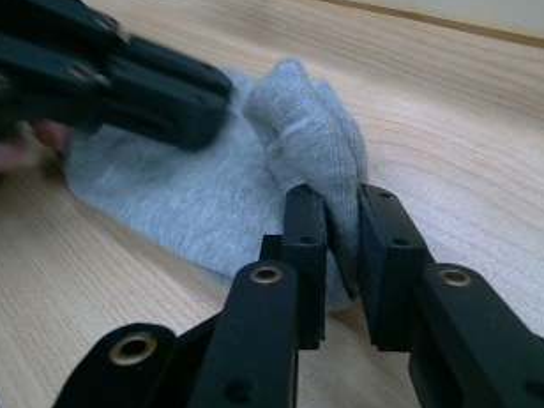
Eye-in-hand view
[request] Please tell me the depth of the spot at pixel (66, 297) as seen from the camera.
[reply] From the viewpoint of this photo, the spot at pixel (66, 297) is 0.145 meters away.
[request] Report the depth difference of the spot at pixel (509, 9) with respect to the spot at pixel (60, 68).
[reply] Seen from the camera, the spot at pixel (509, 9) lies further off than the spot at pixel (60, 68) by about 0.034 meters.
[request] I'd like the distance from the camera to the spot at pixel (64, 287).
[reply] From the lens, the spot at pixel (64, 287) is about 0.148 meters away.
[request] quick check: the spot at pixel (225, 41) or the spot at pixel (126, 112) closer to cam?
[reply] Between the spot at pixel (225, 41) and the spot at pixel (126, 112), the one more in the foreground is the spot at pixel (126, 112).
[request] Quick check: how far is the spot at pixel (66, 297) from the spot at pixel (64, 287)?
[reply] Straight-line distance, the spot at pixel (66, 297) to the spot at pixel (64, 287): 0.005 meters.
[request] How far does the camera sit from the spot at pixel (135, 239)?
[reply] The photo places the spot at pixel (135, 239) at a depth of 0.149 meters.
